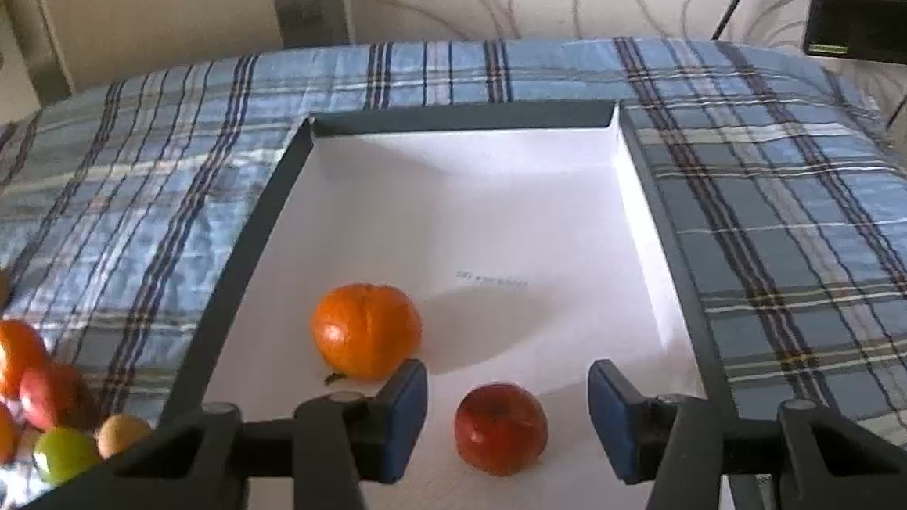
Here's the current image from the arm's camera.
To shift a digital zoom from framing the orange @ (365, 328) to framing the green fruit @ (65, 451), which horizontal direction must the view pan in the image, left or right?
Left.

Cropping slivers off the image's lower edge, which object is lost sooner, the orange @ (365, 328) or the small red apple @ (499, 419)?
The small red apple.

Which half, bottom or top, does the green fruit @ (65, 451) occupy after the frame is given a three-quarter turn anticlockwise?
Top.

